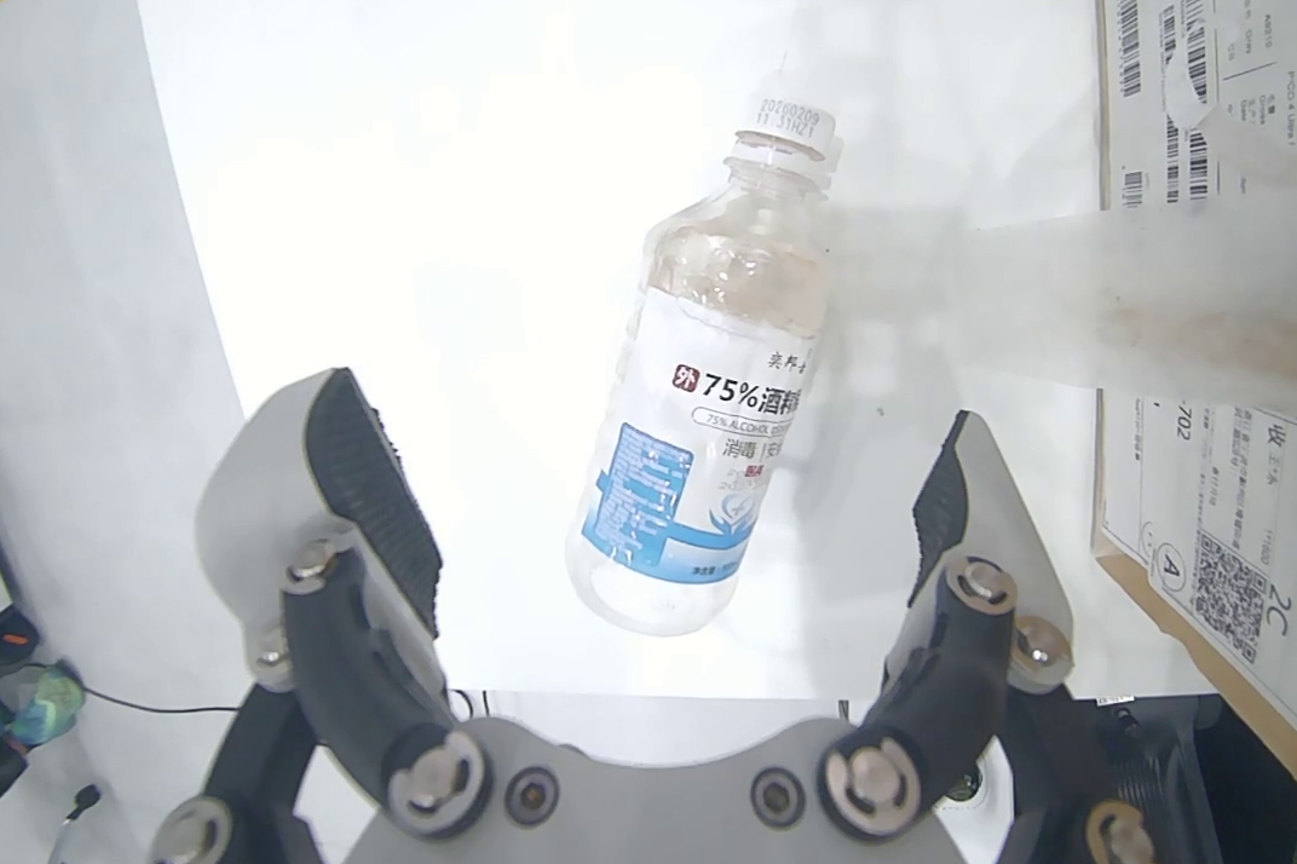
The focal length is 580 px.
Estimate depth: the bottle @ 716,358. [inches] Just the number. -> 6.7
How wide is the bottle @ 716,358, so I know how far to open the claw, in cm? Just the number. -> 5.8
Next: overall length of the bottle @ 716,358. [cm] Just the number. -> 17.3
